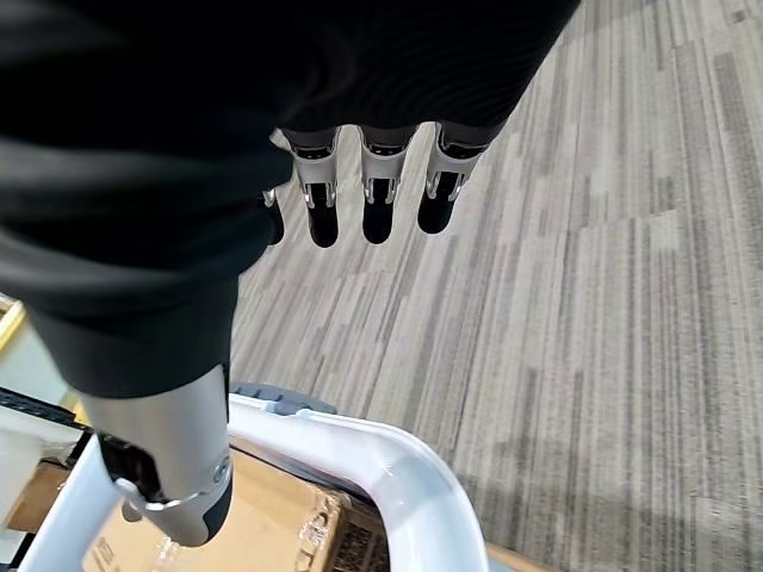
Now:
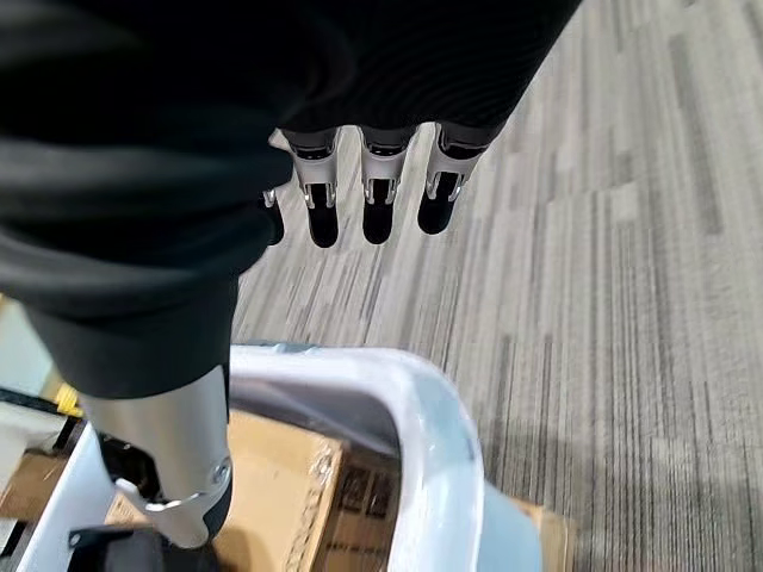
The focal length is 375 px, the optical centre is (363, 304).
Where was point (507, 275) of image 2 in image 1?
[534, 304]
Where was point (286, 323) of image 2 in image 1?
[302, 343]
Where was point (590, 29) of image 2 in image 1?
[629, 48]
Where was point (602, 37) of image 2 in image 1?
[641, 57]
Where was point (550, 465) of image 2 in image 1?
[578, 520]
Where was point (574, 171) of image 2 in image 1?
[609, 195]
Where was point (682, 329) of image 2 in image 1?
[731, 375]
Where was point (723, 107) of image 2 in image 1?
out of view
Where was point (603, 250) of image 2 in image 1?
[642, 282]
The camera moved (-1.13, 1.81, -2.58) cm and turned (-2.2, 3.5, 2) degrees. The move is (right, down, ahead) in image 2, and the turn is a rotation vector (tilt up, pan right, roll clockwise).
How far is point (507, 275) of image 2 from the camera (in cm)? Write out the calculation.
In image 1: (534, 304)
Lens distortion: small
Corrected for the turn = (534, 304) rotated by (2.2, -3.5, -2) degrees = (507, 284)
Disparity in y = 284 - 275 = 9 px, too small to triangulate
Depth by eye ≈ 67.0 cm
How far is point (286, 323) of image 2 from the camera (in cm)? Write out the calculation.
In image 1: (302, 343)
Lens distortion: small
Corrected for the turn = (302, 343) rotated by (2.2, -3.5, -2) degrees = (280, 331)
Disparity in y = 331 - 323 = 8 px, too small to triangulate
Depth by eye ≈ 98.6 cm
